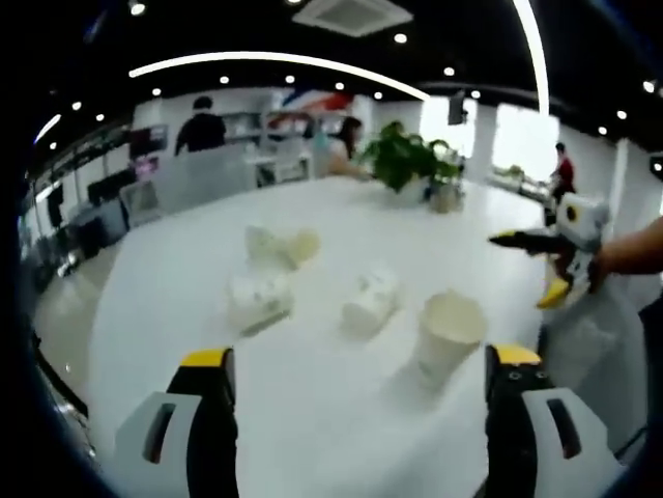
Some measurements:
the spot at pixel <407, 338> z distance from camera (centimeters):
28.6
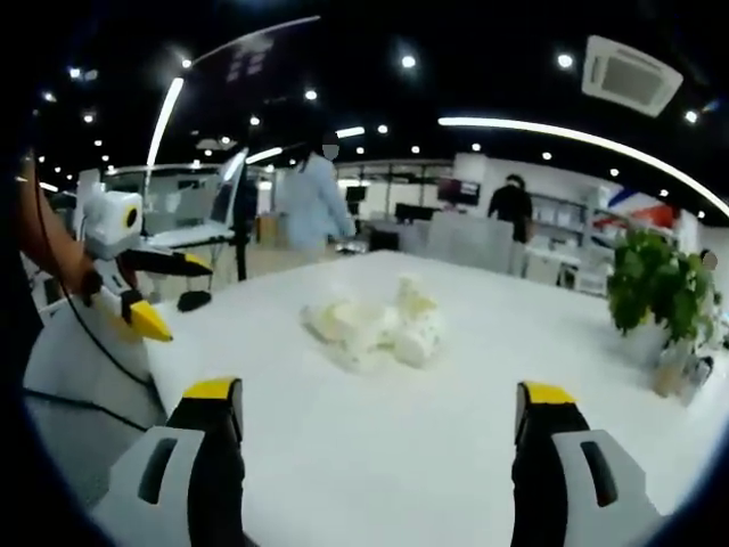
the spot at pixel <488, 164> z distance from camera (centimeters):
446.5
